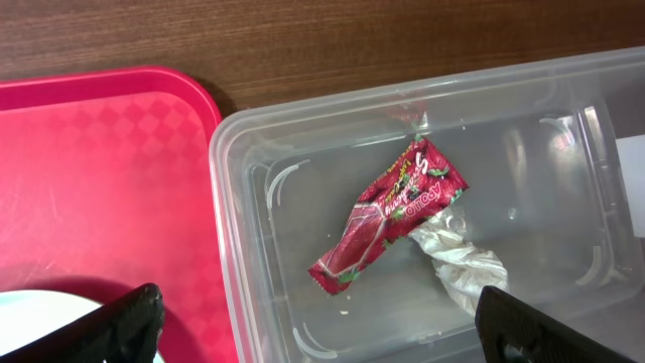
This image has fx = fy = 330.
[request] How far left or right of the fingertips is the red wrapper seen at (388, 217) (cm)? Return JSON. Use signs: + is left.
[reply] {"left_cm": -5.0}
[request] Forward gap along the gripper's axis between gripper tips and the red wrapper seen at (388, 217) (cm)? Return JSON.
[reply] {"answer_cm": 13.7}
